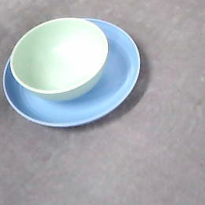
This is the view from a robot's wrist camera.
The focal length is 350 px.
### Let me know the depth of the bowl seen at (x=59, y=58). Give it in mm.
Around 532 millimeters.

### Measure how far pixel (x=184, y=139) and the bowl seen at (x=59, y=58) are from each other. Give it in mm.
Around 219 millimeters.

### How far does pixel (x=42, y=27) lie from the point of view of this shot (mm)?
Around 519 millimeters.

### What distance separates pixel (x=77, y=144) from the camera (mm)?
Around 461 millimeters.

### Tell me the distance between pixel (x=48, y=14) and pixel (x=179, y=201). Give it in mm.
Around 383 millimeters.

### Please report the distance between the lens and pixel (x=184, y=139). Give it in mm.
Around 446 millimeters.

